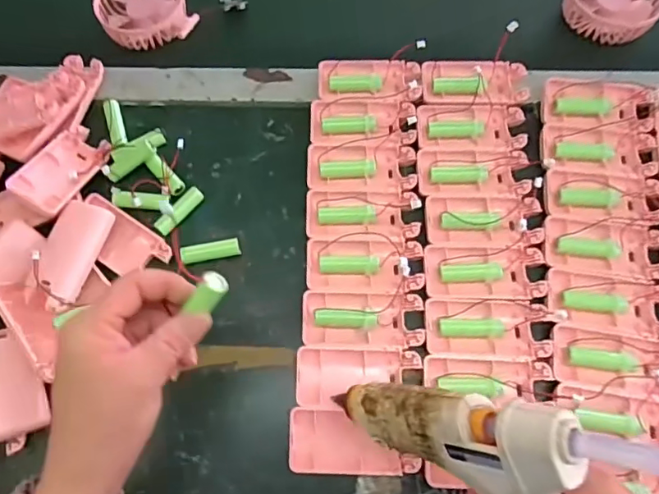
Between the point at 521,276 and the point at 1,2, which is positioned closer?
the point at 521,276

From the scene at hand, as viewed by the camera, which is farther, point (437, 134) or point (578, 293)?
point (437, 134)

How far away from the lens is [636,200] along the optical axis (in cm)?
45.8

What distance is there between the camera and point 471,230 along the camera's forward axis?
44.1cm

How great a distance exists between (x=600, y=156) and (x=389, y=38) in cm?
35.2

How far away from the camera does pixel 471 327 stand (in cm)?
41.1

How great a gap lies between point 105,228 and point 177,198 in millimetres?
65

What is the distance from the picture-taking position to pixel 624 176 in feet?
1.516

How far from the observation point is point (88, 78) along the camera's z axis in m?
0.467

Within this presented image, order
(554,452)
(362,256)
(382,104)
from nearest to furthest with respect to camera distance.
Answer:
(554,452) → (362,256) → (382,104)

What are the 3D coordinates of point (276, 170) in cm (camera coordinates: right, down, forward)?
(-4.9, -7.0, 46.7)

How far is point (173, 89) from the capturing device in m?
0.494

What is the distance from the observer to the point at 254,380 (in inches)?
15.98

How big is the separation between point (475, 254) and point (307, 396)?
18.0 centimetres

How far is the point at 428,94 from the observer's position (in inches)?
18.95

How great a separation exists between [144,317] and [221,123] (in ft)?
0.769

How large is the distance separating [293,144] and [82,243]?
0.204 metres

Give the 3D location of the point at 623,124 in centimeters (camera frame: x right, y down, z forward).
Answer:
(26.3, -11.1, 48.5)

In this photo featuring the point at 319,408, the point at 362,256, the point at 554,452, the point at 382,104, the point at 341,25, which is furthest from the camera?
the point at 341,25

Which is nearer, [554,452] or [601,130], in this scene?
[554,452]

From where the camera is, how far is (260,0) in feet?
2.268

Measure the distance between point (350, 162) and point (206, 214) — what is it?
0.135 metres

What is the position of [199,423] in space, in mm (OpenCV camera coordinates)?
(-100, 135, 390)
